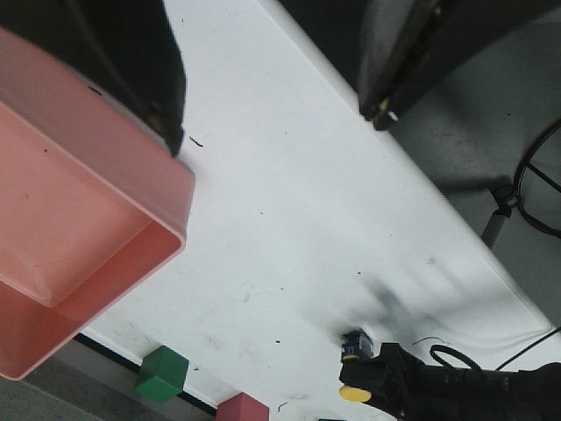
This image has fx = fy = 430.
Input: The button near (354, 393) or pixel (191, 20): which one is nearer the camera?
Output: pixel (191, 20)
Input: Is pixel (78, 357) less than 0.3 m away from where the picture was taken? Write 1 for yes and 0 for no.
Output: 0
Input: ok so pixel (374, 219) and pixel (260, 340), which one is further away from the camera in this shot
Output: pixel (260, 340)
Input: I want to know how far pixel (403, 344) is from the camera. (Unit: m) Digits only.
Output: 0.578
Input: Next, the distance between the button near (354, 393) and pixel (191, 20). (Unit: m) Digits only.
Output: 0.432
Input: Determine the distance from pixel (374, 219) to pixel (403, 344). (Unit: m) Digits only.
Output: 0.215
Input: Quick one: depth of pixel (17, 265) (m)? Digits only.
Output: 0.516
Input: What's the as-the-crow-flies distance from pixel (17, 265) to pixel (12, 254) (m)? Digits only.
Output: 0.017
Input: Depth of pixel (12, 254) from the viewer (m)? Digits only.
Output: 0.505
